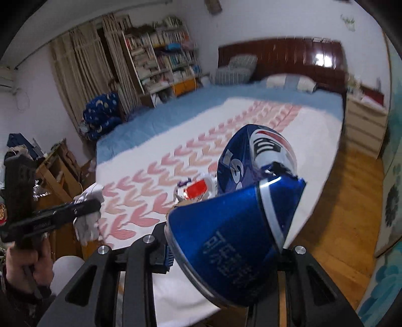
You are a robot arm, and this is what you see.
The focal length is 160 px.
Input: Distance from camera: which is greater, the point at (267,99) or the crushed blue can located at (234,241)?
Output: point at (267,99)
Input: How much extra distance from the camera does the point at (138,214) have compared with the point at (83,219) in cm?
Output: 26.1
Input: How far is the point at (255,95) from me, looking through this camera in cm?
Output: 115.3
